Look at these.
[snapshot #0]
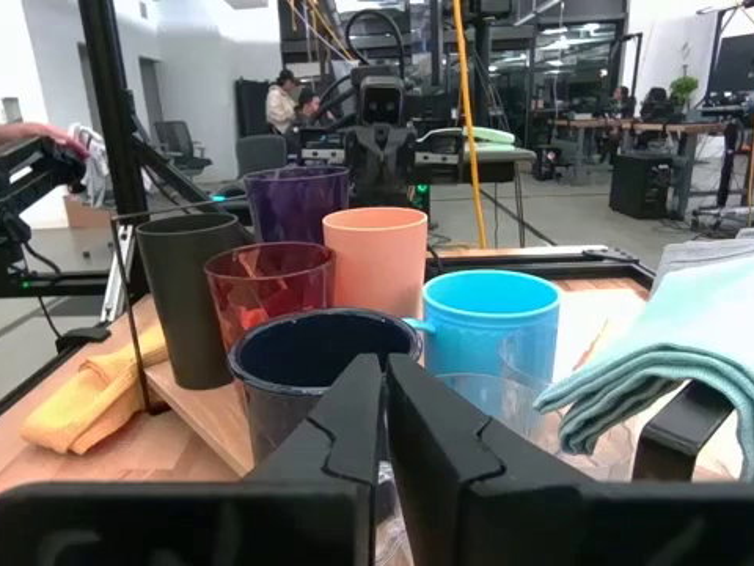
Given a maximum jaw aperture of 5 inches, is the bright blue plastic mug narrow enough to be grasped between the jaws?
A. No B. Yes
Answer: B.
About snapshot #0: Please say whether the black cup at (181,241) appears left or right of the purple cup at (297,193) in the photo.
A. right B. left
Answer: B.
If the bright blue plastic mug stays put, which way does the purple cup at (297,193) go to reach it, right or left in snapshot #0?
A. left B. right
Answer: B.
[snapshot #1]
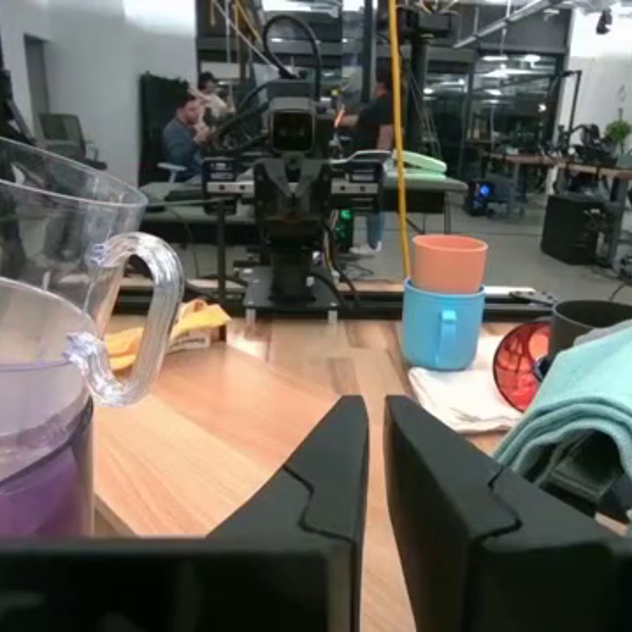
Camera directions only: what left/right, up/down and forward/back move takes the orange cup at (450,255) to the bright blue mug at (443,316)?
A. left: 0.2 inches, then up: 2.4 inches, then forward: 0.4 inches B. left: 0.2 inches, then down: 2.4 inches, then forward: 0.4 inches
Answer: B.
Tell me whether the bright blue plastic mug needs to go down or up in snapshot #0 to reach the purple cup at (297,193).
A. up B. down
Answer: A.
